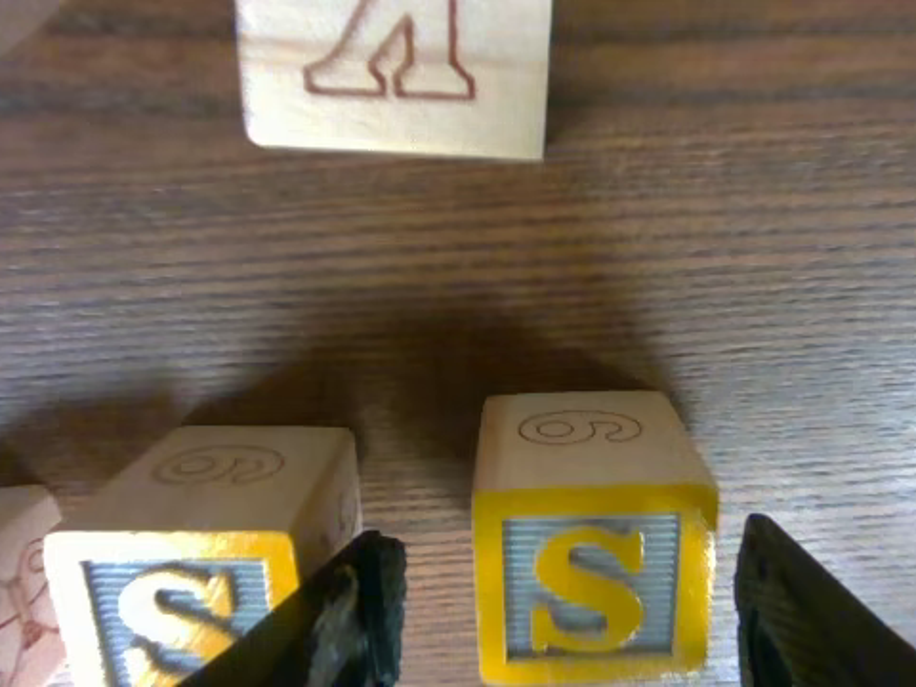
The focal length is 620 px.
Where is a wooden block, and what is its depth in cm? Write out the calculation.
Pixel: (376, 75)
Edges: (243, 80), (546, 80)
Apparent span = 546 - 243 = 303 px
Real span ≈ 3.0 cm
Depth = focal length · real span / apparent span = 620 · 3.0 / 303 = 6.1 cm
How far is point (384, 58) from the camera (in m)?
0.061
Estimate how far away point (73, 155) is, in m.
0.091
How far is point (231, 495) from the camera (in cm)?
8.3
